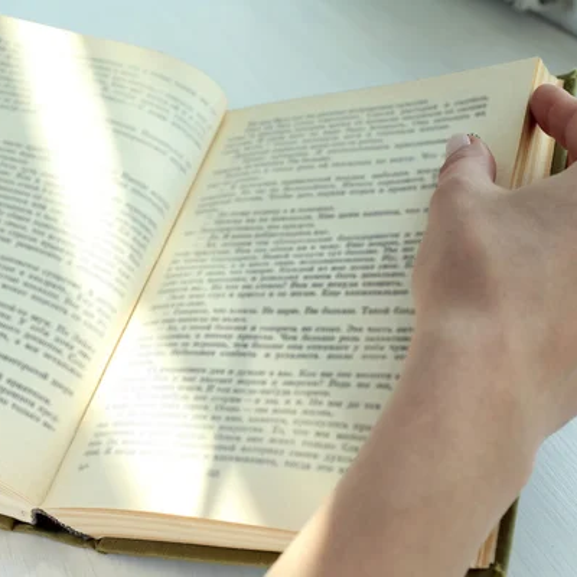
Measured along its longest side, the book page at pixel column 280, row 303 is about 19.5 cm.
